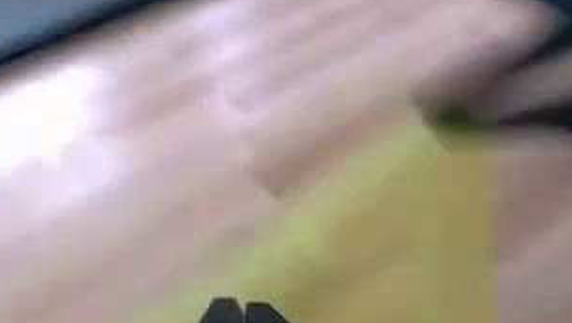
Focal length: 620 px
If you stretched a string from the point at x=196, y=194 straight to the point at x=531, y=145, how long would it be? Roughly is fine.
25 cm.
Tell me the distance between the camera and the point at x=259, y=42. Roughly is fine.
57 cm.
ok so the point at x=105, y=249 and the point at x=189, y=94, which one is further away from the camera in this shot
The point at x=189, y=94.
Relative to the camera, is the point at x=420, y=46 farther off than the point at x=19, y=217?
Yes.
Where along the depth axis is the point at x=196, y=194, counting from the camera? Roughly is fine.
42 cm.
